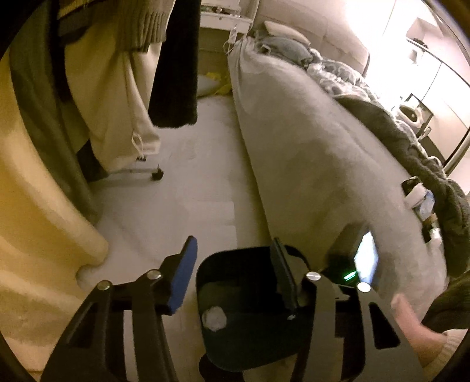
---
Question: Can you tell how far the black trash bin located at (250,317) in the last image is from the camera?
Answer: 43.7 cm

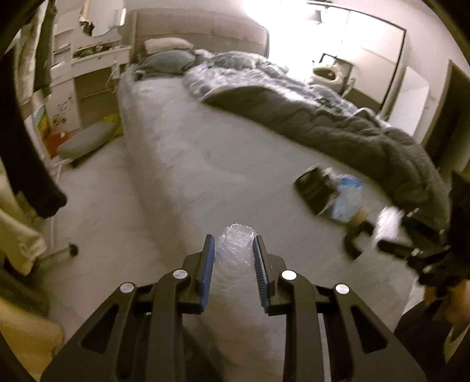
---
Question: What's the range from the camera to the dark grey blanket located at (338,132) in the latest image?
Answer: 40.4 cm

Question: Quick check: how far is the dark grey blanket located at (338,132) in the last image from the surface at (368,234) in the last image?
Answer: 28.5 cm

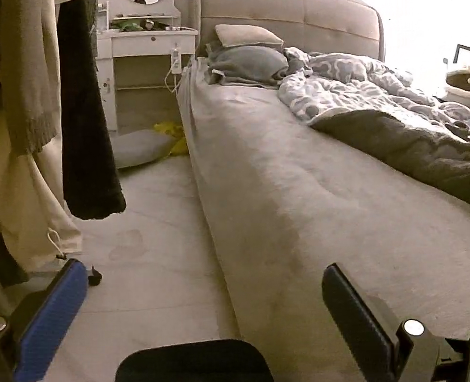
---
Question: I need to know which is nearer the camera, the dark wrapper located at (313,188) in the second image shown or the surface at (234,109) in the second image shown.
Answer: the dark wrapper located at (313,188) in the second image shown

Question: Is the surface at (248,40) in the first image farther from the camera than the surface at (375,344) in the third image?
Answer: yes

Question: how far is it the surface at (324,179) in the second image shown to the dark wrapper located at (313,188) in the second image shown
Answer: 2.4 cm

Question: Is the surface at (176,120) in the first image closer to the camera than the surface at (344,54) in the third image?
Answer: yes

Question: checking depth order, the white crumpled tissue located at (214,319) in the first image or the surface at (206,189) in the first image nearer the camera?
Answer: the white crumpled tissue located at (214,319) in the first image

